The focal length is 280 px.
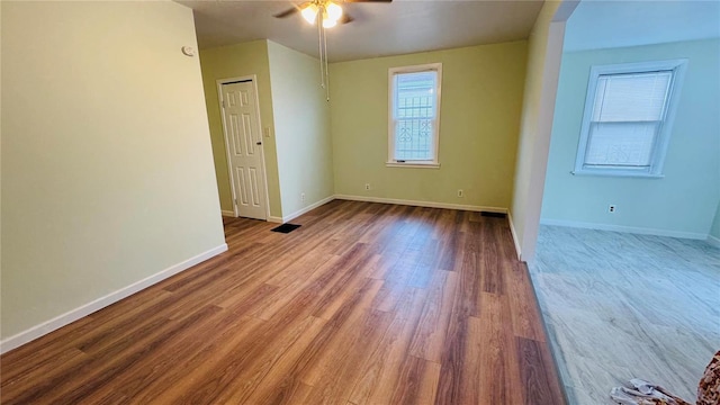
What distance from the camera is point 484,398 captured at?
1.43 meters

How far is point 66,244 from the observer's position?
6.68 feet

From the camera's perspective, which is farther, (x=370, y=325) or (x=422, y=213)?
(x=422, y=213)

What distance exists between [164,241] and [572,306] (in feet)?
11.6

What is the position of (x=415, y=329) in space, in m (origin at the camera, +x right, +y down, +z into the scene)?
(0.38, 0.86, 1.95)

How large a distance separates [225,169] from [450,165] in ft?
11.9

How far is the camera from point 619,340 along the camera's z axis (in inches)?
73.7

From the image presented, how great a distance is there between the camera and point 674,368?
65.1 inches

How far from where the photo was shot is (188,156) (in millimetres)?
2793

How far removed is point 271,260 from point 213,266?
1.91ft

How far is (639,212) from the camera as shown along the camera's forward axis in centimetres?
375

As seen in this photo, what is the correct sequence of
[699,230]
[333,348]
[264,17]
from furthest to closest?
[699,230]
[264,17]
[333,348]

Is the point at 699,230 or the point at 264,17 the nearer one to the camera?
the point at 264,17

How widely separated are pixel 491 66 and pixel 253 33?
3266 millimetres

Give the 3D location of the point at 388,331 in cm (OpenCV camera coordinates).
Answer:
(19, 87, 193)

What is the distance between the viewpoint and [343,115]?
5.18 m

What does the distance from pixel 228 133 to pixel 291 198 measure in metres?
1.35

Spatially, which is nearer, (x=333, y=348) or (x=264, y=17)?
(x=333, y=348)

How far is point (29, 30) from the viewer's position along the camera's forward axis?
5.84 feet

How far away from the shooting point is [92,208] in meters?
2.16

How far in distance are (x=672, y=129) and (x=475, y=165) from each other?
2.25 m

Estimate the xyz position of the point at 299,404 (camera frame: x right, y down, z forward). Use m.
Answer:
(-0.30, 1.00, 1.41)

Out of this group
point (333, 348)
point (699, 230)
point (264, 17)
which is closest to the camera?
point (333, 348)
